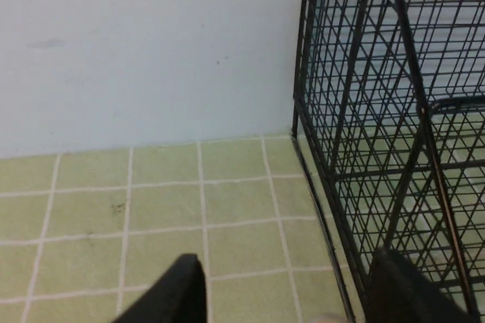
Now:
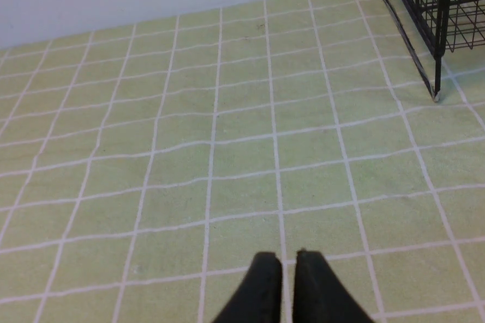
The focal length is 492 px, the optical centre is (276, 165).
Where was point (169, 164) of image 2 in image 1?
out of view
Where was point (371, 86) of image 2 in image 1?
out of view
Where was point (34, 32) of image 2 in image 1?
out of view
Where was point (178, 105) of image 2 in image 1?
out of view
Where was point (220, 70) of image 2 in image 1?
[28, 319]
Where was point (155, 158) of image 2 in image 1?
out of view
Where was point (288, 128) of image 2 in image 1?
out of view
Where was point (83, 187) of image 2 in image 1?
out of view
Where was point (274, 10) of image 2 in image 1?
[144, 175]
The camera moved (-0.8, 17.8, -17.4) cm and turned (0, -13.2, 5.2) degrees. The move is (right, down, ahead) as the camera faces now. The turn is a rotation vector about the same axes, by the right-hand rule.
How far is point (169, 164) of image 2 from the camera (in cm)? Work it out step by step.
In image 1: out of view, so can't triangulate
Estimated depth ≈ 36.7 cm
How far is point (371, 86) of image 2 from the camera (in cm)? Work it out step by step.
In image 1: out of view, so can't triangulate
Estimated depth ≈ 40.6 cm
